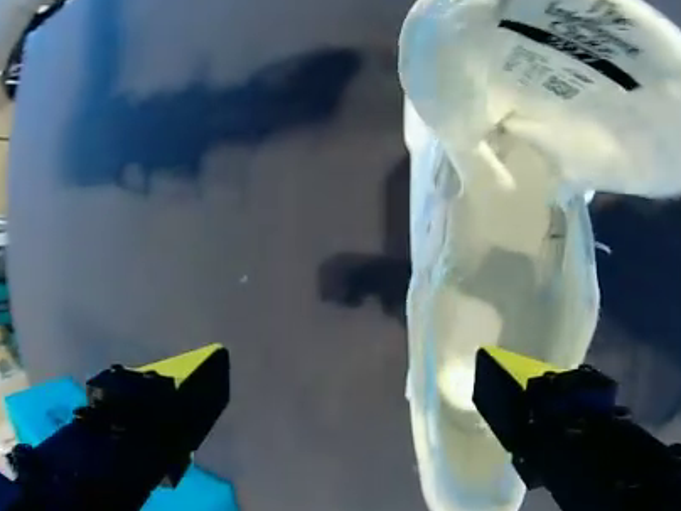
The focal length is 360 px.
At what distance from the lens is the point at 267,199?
257mm

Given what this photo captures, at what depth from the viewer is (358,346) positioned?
246 mm

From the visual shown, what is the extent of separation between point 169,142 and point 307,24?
0.163 meters

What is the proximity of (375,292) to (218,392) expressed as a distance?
15.1 cm

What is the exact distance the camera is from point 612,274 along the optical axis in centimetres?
17.9

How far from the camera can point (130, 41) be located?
0.304 m

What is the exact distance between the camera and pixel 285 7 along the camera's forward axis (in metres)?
0.233

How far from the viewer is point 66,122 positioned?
1.202 feet

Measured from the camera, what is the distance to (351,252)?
0.239 m

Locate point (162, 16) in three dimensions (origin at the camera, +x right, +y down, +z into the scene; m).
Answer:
(-0.196, -0.248, 0.283)

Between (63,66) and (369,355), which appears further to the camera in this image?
(63,66)

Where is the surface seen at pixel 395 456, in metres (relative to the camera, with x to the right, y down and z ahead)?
(0.041, 0.159, 0.248)

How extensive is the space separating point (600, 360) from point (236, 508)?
0.391 m

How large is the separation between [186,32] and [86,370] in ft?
1.511

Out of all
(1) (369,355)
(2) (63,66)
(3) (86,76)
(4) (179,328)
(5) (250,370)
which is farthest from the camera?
(2) (63,66)

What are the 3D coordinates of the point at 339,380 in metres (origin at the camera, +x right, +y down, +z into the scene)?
(-0.001, 0.093, 0.255)

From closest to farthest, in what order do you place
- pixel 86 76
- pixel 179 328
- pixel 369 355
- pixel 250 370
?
pixel 369 355
pixel 250 370
pixel 179 328
pixel 86 76

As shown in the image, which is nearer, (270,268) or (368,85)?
(368,85)

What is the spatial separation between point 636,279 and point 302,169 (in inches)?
9.58

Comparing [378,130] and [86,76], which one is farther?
[86,76]

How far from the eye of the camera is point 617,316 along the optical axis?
7.09 inches

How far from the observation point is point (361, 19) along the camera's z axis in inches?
8.44

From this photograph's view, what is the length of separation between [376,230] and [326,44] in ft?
0.460
